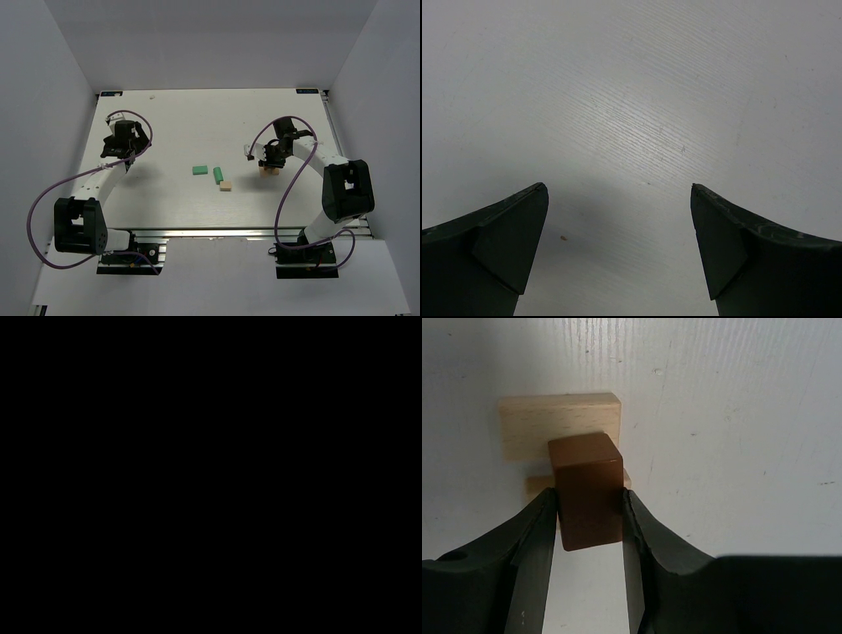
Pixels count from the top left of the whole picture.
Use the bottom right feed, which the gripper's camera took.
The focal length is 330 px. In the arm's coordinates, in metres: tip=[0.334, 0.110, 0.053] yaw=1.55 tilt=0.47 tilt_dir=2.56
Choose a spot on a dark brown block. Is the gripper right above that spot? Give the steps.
Dark brown block: at (588, 491)
Spot straight below the gripper: (588, 490)
Gap right in the image: about -0.001 m
Gap up in the image: about 0.002 m
Image right, in the arm's axes = (cos(yaw), sin(yaw)) = (cos(1.55), sin(1.55)) = (0.021, 1.000)
Image up, in the arm's axes = (-sin(yaw), cos(yaw)) = (-1.000, 0.021)
Move = gap right * image right + gap up * image up = -0.001 * (0.021, 1.000) + 0.002 * (-1.000, 0.021) = (-0.002, -0.001) m
Goal = tip + move = (0.334, 0.110) + (-0.002, -0.001) = (0.332, 0.109) m
Length of the move = sqrt((-0.002)^2 + (-0.001)^2) = 0.002 m
Lined up (within 0.02 m)? 0.002 < 0.02, so yes
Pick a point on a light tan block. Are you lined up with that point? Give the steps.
Light tan block: at (558, 424)
Spot straight below the gripper: (588, 490)
Gap right in the image: about -0.008 m
Gap up in the image: about 0.022 m
Image right, in the arm's axes = (cos(yaw), sin(yaw)) = (cos(1.55), sin(1.55)) = (0.021, 1.000)
Image up, in the arm's axes = (-sin(yaw), cos(yaw)) = (-1.000, 0.021)
Move = gap right * image right + gap up * image up = -0.008 * (0.021, 1.000) + 0.022 * (-1.000, 0.021) = (-0.022, -0.008) m
Goal = tip + move = (0.334, 0.110) + (-0.022, -0.008) = (0.312, 0.102) m
Length of the move = sqrt((-0.022)^2 + (-0.008)^2) = 0.023 m
Lined up (within 0.02 m)? 0.023 >= 0.02, so no
